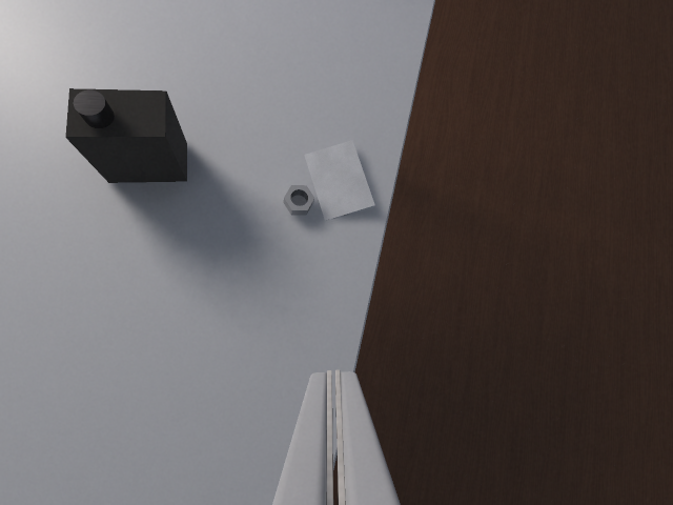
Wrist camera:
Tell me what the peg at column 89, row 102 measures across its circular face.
2.1 cm
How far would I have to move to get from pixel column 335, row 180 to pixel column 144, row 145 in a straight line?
17.4 cm
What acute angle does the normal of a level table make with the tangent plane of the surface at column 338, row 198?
78°
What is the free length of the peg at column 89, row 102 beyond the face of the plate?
1.6 cm
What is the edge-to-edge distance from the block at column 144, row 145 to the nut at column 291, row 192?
9.3 cm
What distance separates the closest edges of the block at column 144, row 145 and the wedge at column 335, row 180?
11.4 cm
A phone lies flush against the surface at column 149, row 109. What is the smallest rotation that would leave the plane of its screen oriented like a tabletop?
0°
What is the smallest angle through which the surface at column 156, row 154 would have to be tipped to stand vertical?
0°
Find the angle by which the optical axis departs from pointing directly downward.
18°
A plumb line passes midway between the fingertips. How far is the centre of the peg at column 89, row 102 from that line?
23.2 cm
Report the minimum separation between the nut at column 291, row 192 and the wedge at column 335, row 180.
0.6 cm
